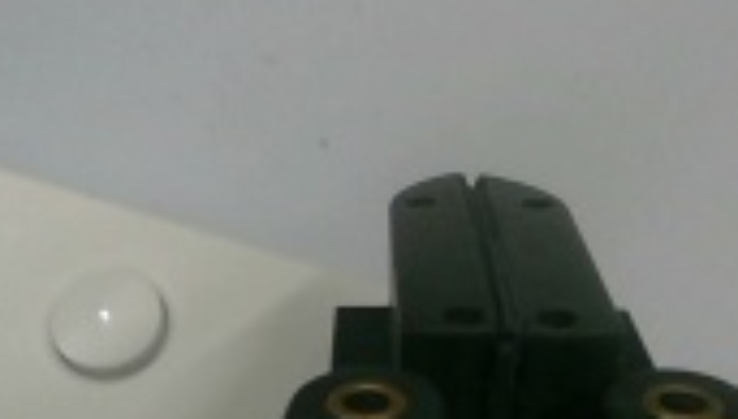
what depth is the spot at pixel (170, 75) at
7.4 in.
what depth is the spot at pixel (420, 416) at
2.9 in.
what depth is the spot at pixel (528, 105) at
7.3 in.
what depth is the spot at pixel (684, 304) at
6.3 in.
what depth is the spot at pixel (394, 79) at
7.4 in.
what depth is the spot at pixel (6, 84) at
7.3 in.
